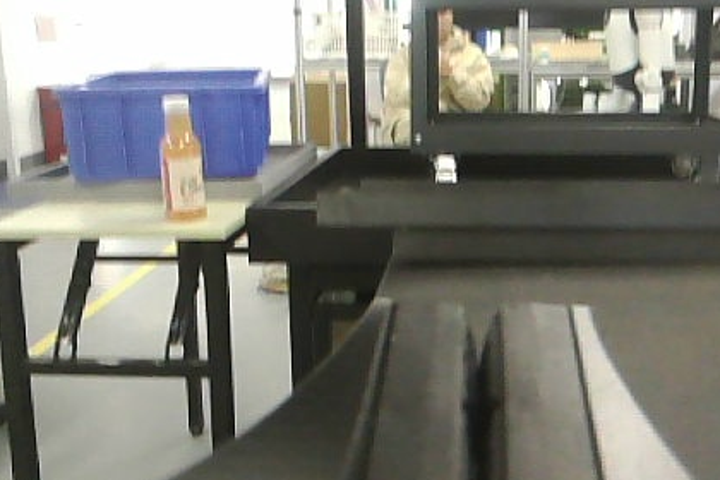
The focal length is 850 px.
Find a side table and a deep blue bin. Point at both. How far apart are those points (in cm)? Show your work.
Side table: at (124, 220), depth ≈ 125.2 cm
Deep blue bin: at (165, 122), depth ≈ 124.6 cm
Difference across the image ≈ 15.6 cm
Depth difference = 125.2 − 124.6 = 0.6 cm
Total distance = √(difference across the image² + depth difference²) = √(15.6² + 0.6²) = 15.6 cm
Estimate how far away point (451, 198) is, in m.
0.939
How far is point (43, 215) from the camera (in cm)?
127.7
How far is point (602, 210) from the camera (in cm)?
93.7
